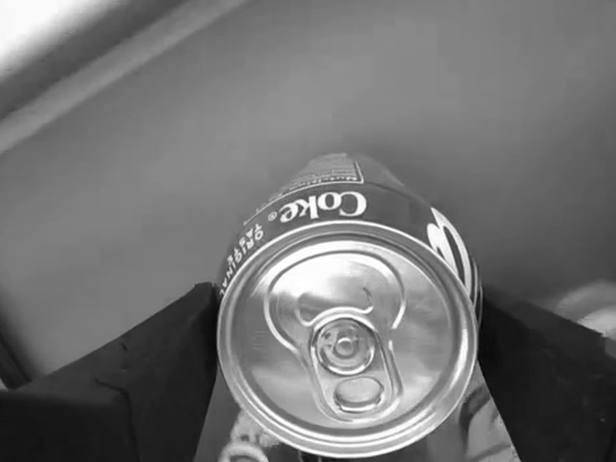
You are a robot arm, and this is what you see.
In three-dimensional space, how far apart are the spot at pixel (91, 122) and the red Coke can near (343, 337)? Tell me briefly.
They're about 23.1 cm apart.
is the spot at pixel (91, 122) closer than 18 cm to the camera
No
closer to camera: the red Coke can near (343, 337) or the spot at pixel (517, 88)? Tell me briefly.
It's the red Coke can near (343, 337).
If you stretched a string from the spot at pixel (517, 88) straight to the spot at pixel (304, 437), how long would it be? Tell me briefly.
I get 22.0 cm.
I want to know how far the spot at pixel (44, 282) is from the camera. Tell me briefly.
27.1 cm from the camera.
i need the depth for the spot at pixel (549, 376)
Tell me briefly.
About 7.4 cm from the camera.
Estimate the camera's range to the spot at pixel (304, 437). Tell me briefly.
Looks like 9.1 cm.
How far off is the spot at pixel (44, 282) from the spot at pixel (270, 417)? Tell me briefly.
Roughly 24.1 cm.
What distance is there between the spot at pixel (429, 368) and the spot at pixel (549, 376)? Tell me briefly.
It comes to 2.3 cm.
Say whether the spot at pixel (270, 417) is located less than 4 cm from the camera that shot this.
No
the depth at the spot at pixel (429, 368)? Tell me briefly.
Roughly 8.8 cm from the viewpoint.
